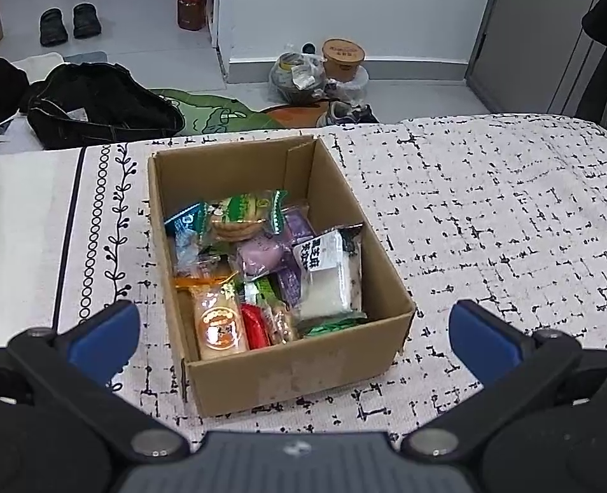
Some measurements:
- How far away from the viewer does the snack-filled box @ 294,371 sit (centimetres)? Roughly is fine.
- 30 centimetres
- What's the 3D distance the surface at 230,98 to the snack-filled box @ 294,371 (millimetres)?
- 1258 millimetres
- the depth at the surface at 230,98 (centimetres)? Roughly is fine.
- 141 centimetres
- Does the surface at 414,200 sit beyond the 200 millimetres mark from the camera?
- Yep
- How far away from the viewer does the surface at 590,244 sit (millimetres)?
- 494 millimetres
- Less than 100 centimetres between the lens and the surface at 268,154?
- Yep
